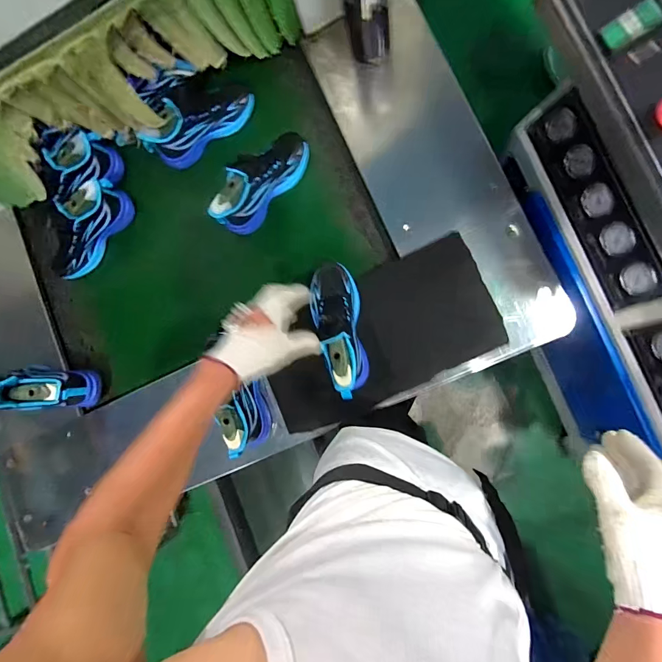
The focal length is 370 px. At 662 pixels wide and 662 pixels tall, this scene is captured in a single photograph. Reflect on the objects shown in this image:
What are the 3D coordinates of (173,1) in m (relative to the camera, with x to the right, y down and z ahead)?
(-0.271, -0.568, 0.641)

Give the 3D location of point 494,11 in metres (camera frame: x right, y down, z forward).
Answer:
(0.610, -1.185, 1.344)

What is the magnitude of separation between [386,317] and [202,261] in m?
0.423

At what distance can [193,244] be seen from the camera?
817 millimetres

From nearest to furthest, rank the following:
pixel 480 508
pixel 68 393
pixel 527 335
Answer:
1. pixel 480 508
2. pixel 527 335
3. pixel 68 393

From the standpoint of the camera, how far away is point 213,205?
2.338 ft

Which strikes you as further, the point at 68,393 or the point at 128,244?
the point at 128,244

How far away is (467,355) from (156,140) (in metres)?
0.772

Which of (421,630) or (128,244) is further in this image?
(128,244)

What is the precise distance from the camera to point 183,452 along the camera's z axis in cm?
40.6

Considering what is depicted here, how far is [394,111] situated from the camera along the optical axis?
0.804m

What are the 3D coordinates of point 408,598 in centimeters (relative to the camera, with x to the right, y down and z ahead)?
(5.7, 19.6, 26.6)

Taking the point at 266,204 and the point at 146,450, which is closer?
the point at 146,450

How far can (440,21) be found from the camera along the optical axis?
1.511 m

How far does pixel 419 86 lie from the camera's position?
0.758 m

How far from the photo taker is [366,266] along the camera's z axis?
76.1 cm

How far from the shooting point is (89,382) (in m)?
0.791

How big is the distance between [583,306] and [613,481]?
494 millimetres

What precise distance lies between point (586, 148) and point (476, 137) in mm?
193

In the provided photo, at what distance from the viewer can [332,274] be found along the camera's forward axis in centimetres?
67.2

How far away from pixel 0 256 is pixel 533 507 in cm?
175.4

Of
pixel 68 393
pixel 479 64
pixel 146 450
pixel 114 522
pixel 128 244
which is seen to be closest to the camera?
pixel 114 522

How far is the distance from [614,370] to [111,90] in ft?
3.694
